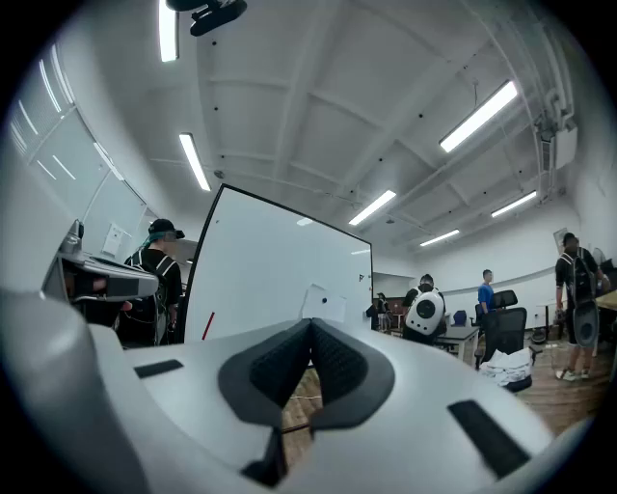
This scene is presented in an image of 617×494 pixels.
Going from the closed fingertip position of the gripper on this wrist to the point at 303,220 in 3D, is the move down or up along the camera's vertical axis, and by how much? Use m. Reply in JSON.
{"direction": "up", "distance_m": 0.218}

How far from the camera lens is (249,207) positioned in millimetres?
741

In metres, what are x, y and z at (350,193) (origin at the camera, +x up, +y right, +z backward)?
(1.328, 1.016, -3.467)

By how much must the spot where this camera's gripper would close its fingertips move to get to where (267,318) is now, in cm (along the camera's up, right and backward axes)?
(-29.8, -19.8, -53.8)

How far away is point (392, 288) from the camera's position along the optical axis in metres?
4.924

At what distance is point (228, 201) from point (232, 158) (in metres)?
3.057

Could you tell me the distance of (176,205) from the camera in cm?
336.0

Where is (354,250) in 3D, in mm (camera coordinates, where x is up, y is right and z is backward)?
(-33, 351, -1125)

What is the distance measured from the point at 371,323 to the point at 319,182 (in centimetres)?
324.3

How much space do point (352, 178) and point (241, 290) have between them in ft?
10.117

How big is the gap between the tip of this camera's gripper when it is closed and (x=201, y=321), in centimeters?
64.8

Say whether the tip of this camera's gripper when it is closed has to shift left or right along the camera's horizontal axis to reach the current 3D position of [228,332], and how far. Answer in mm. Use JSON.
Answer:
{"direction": "left", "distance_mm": 353}

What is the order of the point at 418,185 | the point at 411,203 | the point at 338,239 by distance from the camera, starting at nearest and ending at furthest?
the point at 338,239, the point at 418,185, the point at 411,203

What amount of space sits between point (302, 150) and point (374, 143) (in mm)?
1389

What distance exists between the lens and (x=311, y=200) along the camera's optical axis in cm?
396.4

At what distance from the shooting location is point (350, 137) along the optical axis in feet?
7.328

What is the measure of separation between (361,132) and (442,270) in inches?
194.49

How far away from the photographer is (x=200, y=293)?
0.518m

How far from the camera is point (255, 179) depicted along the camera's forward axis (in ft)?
11.207

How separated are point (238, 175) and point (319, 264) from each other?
3.558m

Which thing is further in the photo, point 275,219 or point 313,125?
point 313,125

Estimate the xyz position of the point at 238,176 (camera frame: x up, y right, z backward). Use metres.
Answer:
(1.788, -1.819, -3.282)

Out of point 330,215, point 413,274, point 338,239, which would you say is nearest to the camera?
point 338,239

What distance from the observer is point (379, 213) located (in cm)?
367.0

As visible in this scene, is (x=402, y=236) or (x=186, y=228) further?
(x=402, y=236)

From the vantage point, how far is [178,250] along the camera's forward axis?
3714 millimetres
